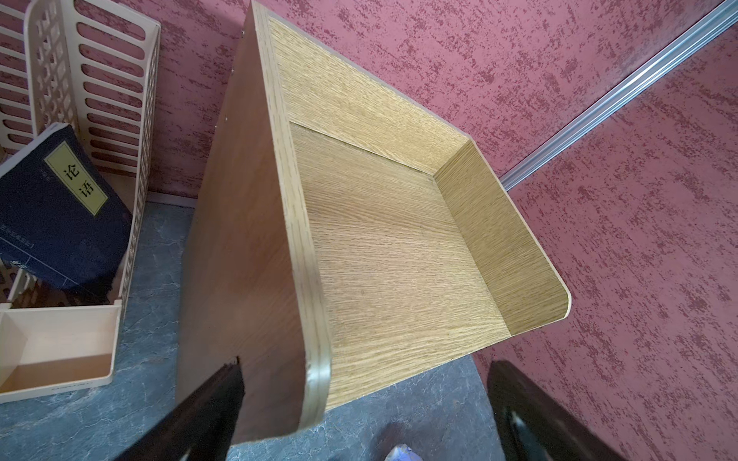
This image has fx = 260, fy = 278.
I want to know how far the dark blue book at [60, 208] is from the camera. (in centimetres) Format: JSON
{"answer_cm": 29.0}

Can you tell how far the spot at pixel [236, 406] is from the camera in centimetres? Format: JSON
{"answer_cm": 9.2}

Which is closer to where the photo was taken from, the spot at pixel [228, 169] or the spot at pixel [81, 257]? Format: JSON
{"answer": "spot at pixel [228, 169]"}

Give the depth of the spot at pixel [125, 387] relative to the camera. (in centimetres) Format: JSON
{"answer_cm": 33.1}

Find out if the spot at pixel [72, 338] is farther than 10 centimetres from the camera
Format: JSON
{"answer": true}

Guess how far the spot at pixel [424, 32] is from the lens. (in centimetres) Format: JSON
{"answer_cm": 38.9}

